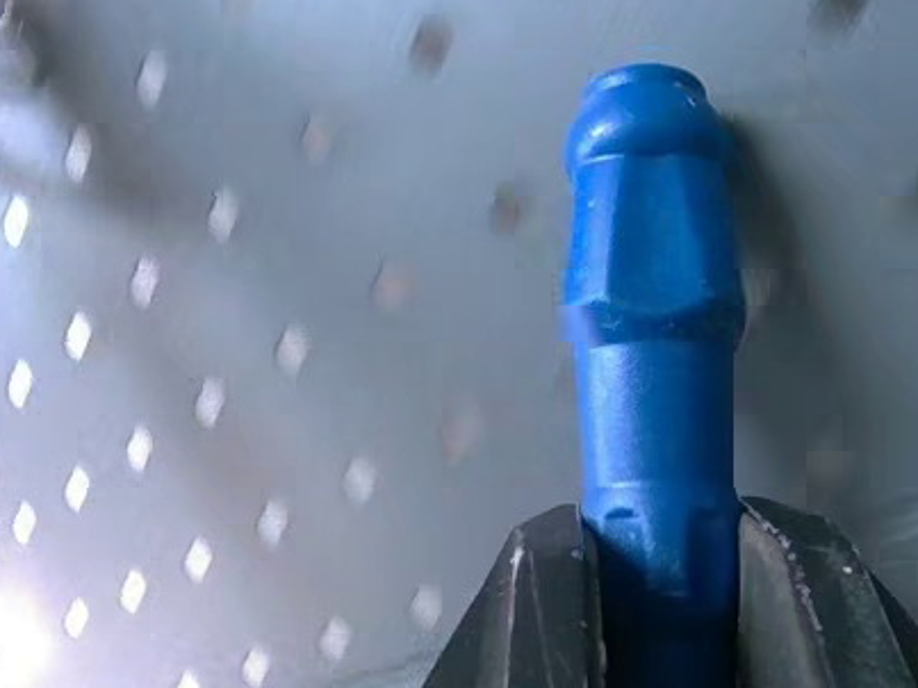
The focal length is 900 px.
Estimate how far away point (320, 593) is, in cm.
15.0
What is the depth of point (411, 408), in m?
0.13
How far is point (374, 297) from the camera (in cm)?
13.1
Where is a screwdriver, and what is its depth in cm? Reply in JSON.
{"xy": [650, 297], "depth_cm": 9.0}
